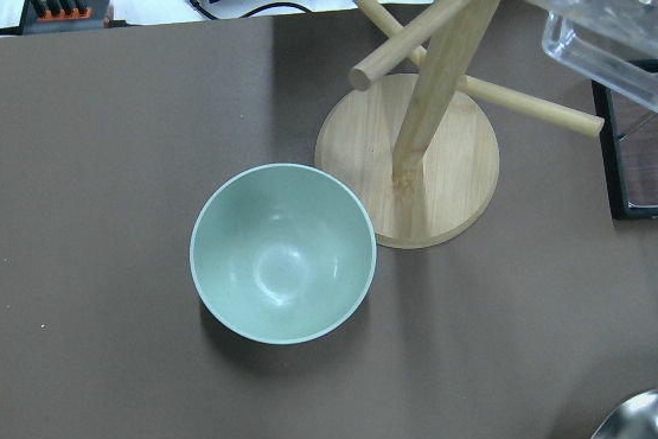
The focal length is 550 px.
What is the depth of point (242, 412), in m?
0.43
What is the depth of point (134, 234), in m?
0.46
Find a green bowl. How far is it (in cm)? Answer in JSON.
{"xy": [281, 252], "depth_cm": 44.1}
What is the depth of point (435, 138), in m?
0.45
